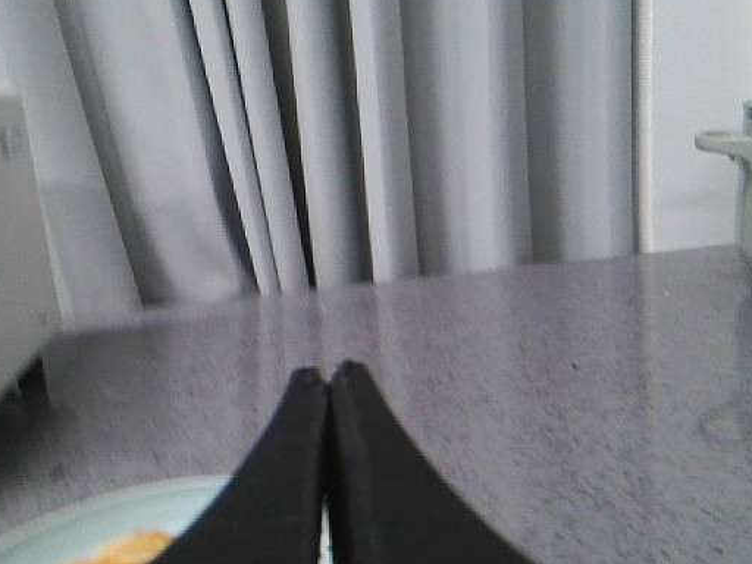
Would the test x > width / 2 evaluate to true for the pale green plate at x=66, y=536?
No.
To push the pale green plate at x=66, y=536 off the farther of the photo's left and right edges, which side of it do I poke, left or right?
Left.
